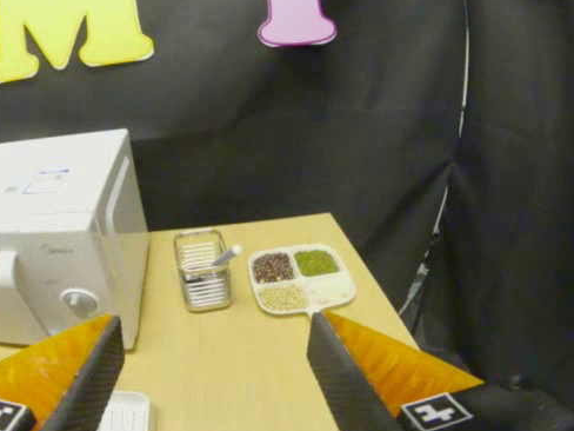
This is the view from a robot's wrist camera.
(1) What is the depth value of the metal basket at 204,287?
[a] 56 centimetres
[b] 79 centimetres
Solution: a
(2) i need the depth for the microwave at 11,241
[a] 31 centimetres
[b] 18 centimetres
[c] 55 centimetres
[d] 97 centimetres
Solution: a
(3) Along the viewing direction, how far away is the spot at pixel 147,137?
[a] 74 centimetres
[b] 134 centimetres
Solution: a
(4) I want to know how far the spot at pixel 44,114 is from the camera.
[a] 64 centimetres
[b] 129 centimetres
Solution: a
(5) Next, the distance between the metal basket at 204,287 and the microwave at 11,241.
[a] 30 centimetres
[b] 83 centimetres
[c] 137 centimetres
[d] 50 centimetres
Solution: a
